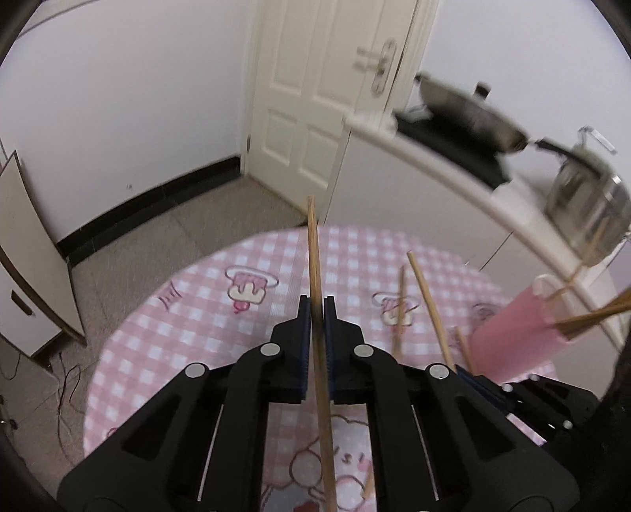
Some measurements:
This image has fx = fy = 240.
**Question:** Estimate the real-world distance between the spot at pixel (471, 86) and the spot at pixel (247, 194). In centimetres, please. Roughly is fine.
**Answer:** approx. 132 cm

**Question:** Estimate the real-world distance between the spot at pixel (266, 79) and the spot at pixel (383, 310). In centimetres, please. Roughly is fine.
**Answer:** approx. 135 cm

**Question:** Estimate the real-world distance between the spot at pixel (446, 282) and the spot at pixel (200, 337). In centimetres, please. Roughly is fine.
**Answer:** approx. 28 cm

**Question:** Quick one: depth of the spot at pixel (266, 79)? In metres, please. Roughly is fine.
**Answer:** approx. 1.11 m

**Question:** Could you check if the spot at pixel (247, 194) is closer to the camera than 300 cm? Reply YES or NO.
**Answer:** YES

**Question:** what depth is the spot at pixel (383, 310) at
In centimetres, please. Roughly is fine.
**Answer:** approx. 24 cm

